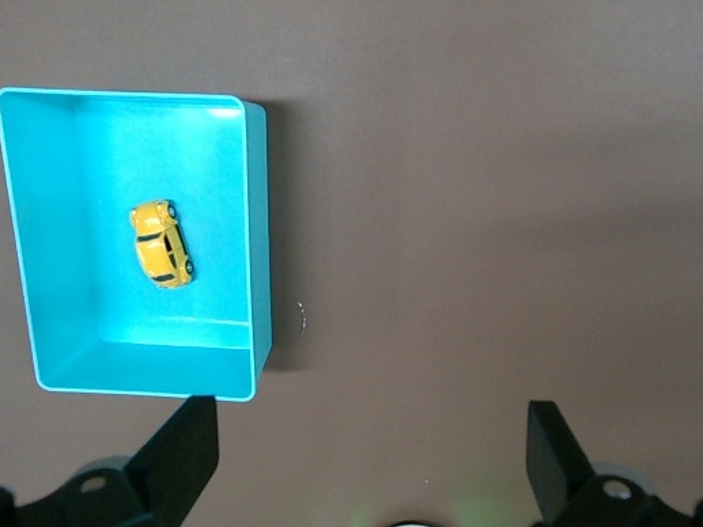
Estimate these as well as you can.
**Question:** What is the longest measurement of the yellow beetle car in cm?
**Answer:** Approx. 10.2 cm

